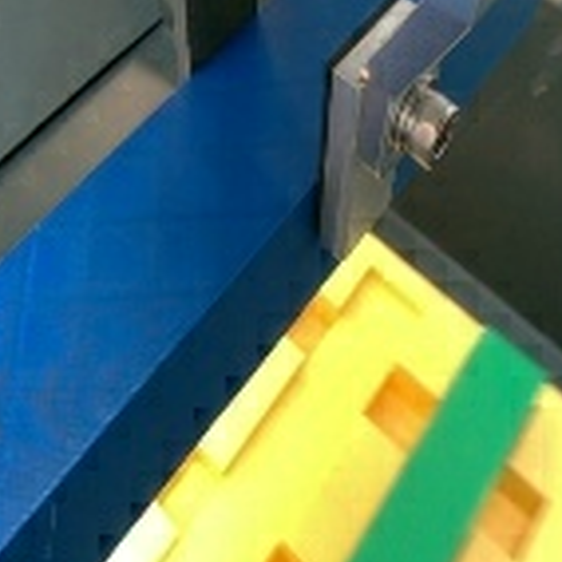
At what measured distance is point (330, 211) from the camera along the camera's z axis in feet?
0.449

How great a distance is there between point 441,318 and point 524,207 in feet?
0.324

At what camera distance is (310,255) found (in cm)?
14.6

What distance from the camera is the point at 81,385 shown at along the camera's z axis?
0.372 feet

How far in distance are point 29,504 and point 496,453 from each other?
0.837 ft

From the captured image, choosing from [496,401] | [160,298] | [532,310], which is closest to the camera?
[160,298]

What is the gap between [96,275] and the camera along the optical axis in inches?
4.93

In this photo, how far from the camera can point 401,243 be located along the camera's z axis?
0.465 metres

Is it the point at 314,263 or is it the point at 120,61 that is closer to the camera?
the point at 314,263

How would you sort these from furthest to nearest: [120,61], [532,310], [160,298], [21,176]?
1. [120,61]
2. [21,176]
3. [532,310]
4. [160,298]

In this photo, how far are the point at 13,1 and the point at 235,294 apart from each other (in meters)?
0.460

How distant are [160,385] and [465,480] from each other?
0.725 ft

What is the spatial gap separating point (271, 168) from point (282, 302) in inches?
0.93

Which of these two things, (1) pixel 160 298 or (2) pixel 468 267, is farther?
(2) pixel 468 267

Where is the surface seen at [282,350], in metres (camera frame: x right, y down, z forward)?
(0.001, 0.030, 0.359)

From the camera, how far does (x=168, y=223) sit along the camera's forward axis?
132 millimetres

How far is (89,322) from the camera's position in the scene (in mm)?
120

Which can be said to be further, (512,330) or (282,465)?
(512,330)

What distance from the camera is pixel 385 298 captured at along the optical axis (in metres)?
0.387

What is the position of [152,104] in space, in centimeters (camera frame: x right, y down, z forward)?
(-11.1, -11.3, 52.4)

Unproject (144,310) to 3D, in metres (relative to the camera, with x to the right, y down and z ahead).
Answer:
(-0.027, 0.004, 0.121)

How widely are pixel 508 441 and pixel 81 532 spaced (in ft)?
0.809

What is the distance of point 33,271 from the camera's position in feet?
0.411
